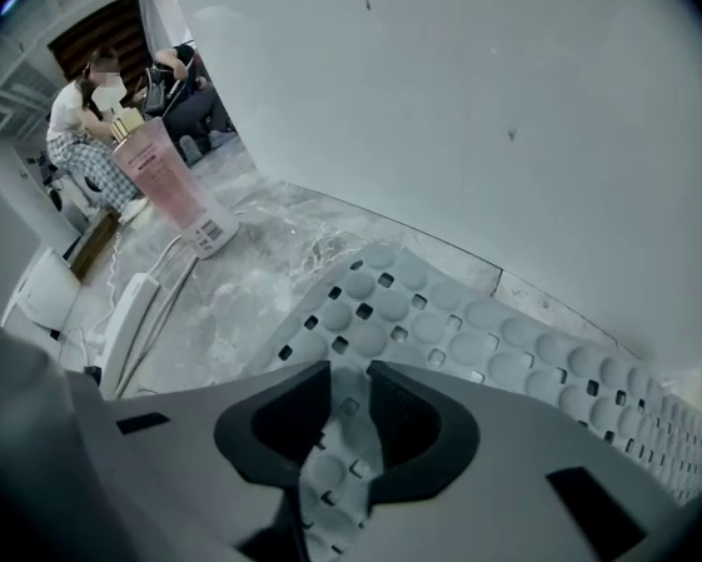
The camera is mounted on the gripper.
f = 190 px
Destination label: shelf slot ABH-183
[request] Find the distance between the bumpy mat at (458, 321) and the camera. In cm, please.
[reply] Somewhere near 12.6 cm.
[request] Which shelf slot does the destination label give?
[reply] The label gives shelf slot ABH-183.
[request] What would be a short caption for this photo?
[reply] Gripper above a bumpy grey mat
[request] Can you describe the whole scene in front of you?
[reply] Your gripper is over a grey mat covered in round bumps and small holes, lying on a marbled surface beside a plain pale panel. A pink and white bottle with a gold-coloured top stands near a white power strip and some cables. In the background, two people are seated, one in a white top and checked trousers.
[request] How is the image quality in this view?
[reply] The picture is somewhat soft, with wide-angle distortion and dark corners.
